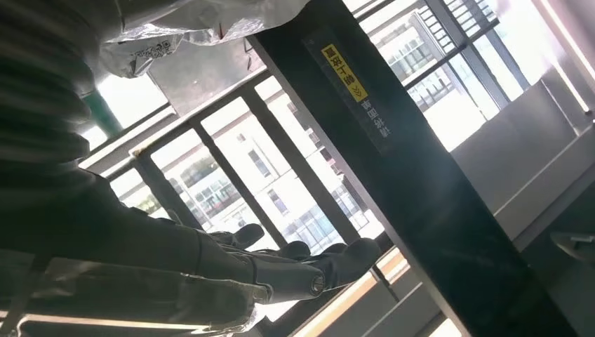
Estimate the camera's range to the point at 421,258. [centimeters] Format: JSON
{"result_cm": 30.8}
